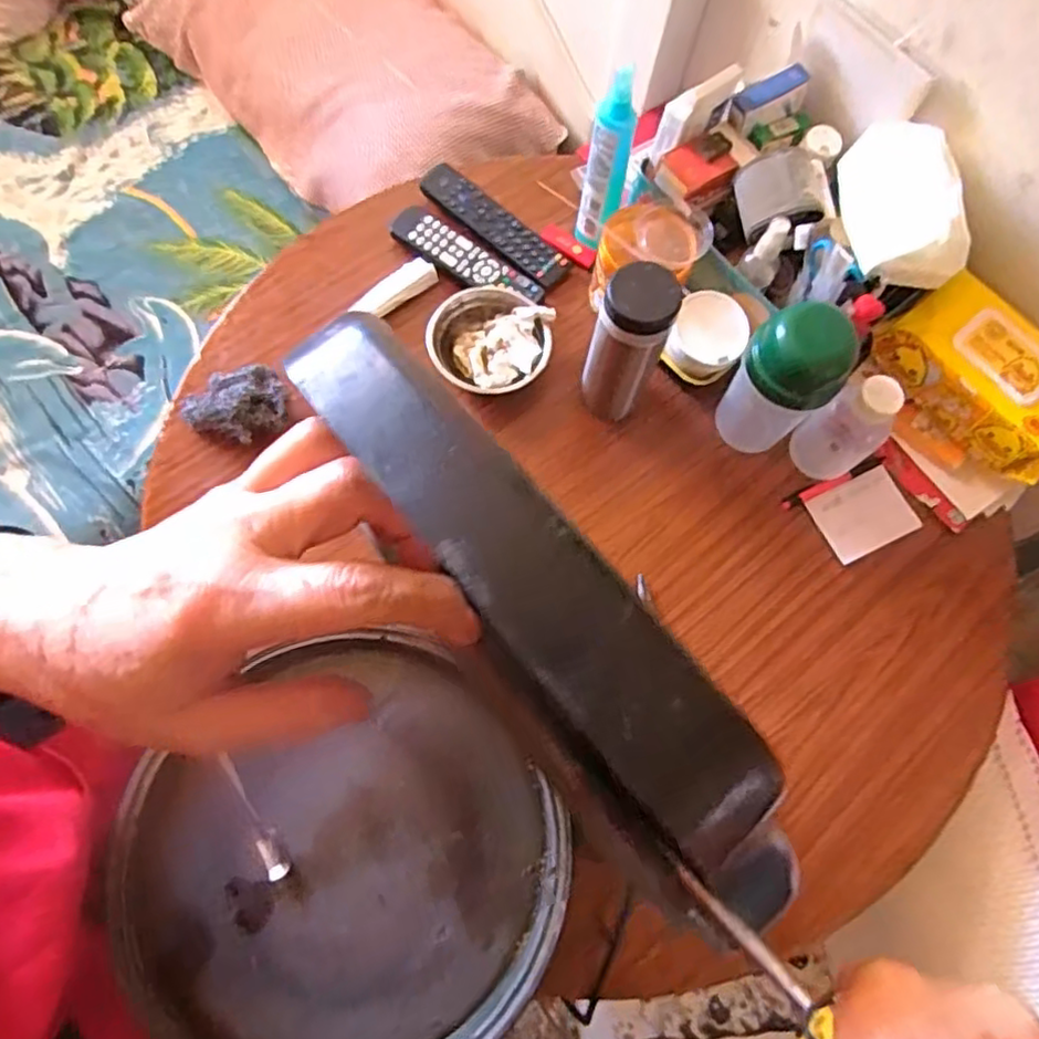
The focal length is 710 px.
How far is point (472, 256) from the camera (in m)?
0.78
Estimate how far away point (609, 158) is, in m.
0.71
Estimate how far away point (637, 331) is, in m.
0.64
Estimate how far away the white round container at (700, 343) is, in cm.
73.5
